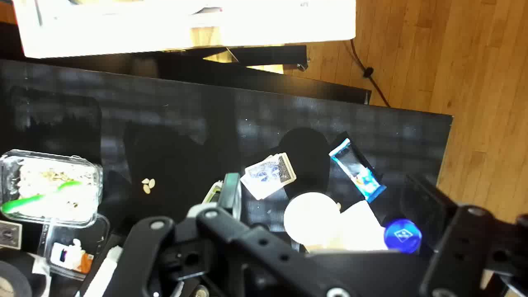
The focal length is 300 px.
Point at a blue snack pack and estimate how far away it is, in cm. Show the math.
Location: (357, 170)
Opposite edges: (337, 146), (378, 194)
Span in the image = sqrt((378 - 337)**2 + (194 - 146)**2) = 63 px
Physical span ~ 14.1 cm
Depth = focal length * physical span / span in the image = 300 * 14.1 / 63 = 67.1 cm
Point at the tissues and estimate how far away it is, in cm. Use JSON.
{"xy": [105, 270], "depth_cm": 64.2}
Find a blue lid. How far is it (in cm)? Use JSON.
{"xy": [403, 235], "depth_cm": 67.2}
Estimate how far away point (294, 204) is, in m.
0.603
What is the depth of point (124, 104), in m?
0.637
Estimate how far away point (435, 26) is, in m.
1.268
